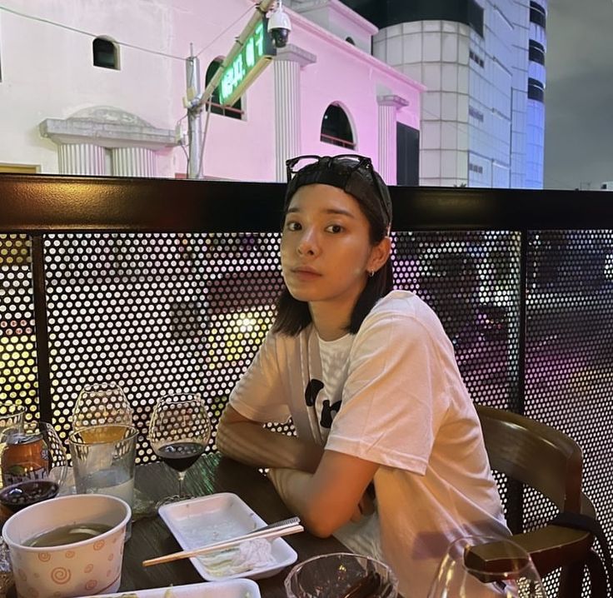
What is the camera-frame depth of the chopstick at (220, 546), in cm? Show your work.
Opposite edges: (144, 567), (299, 522)
Physical size across the line of sight ~ 22.0 cm
Size in pixels = sqrt((299 - 144)**2 + (567 - 522)**2) = 161 px
Focal length ~ 550 px
Depth = focal length * physical size / size in pixels = 550 * 22.0 / 161 = 75.2 cm
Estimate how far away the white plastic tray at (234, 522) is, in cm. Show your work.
Opposite edges: (158, 510), (296, 561)
Physical size across the line of sight ~ 23.0 cm
Size in pixels = sqrt((296 - 158)**2 + (561 - 510)**2) = 147 px
Depth = focal length * physical size / size in pixels = 550 * 23.0 / 147 = 86.1 cm
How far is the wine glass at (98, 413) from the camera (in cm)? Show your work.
Opposite edges: (102, 382), (102, 443)
Physical size across the line of sight ~ 12.3 cm
Size in pixels = 443 - 382 = 61 px
Depth = focal length * physical size / size in pixels = 550 * 12.3 / 61 = 110.9 cm
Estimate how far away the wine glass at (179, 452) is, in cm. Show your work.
Opposite edges: (174, 394), (188, 498)
Physical size across the line of sight ~ 19.2 cm
Size in pixels = sqrt((188 - 174)**2 + (498 - 394)**2) = 105 px
Depth = focal length * physical size / size in pixels = 550 * 19.2 / 105 = 100.6 cm
